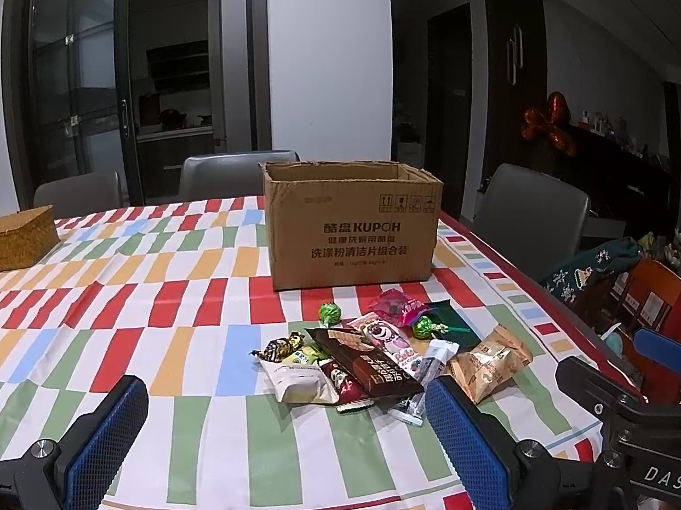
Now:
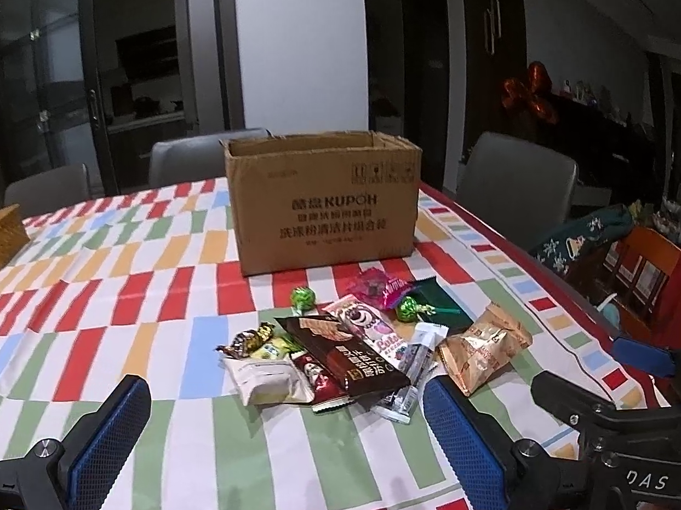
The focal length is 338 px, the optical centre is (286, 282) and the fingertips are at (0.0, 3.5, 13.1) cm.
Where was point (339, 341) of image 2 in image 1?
[362, 351]
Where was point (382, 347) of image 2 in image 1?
[399, 359]
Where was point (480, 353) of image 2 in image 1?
[486, 367]
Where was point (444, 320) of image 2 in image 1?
[456, 338]
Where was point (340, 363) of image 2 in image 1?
[364, 369]
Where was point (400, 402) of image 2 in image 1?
[414, 406]
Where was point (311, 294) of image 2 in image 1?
[337, 309]
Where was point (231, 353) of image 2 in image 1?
[265, 357]
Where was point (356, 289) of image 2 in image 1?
[378, 308]
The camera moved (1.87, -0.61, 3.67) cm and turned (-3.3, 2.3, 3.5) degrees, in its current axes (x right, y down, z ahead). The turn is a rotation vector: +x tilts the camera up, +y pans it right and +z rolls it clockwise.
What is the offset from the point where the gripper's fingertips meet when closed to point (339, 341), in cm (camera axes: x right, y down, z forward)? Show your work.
Match in image 1: (362, 351)
Lens distortion: too large to triangulate
Estimated depth ≈ 27.5 cm
Right of the camera = (x − centre x) × depth / focal length = (339 − 286) × 27.5 / 338 = 4.3 cm
Down from the camera = (y − centre y) × depth / focal length = (341 − 282) × 27.5 / 338 = 4.8 cm
Offset = (right, down, depth) − fingertips = (4.3, 4.8, 27.5) − (0.0, 3.5, 13.1) = (4.3, 1.3, 14.4) cm
Would closing now pinch that exact spot? no
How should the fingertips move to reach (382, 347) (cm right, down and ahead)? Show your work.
Match in image 1: (399, 359)
Lens distortion: too large to triangulate
Estimated depth ≈ 29.6 cm
Right of the camera ≈ 8.7 cm
Down from the camera ≈ 5.9 cm
Offset = (right, down, depth) − fingertips = (8.7, 5.9, 29.6) − (0.0, 3.5, 13.1) = (8.7, 2.4, 16.5) cm
Would closing now pinch that exact spot? no
